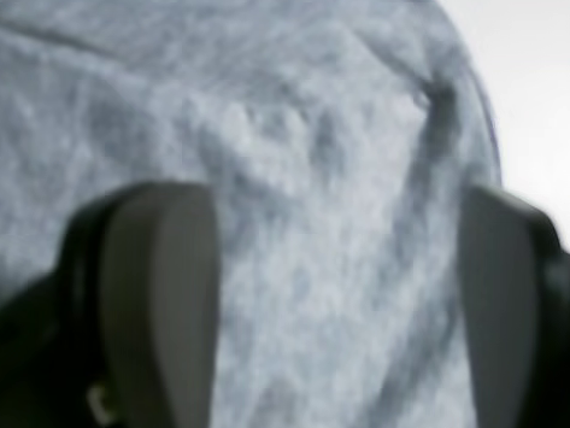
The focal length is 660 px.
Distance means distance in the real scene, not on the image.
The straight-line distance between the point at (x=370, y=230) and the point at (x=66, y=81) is 9 centimetres.
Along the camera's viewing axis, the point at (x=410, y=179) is 19 centimetres out.
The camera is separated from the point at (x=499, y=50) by 19 centimetres.
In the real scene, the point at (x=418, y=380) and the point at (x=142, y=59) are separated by 12 centimetres, point to point.
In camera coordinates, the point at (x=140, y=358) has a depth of 8 centimetres.
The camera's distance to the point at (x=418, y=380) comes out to 19 centimetres.
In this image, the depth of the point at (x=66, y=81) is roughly 18 centimetres.
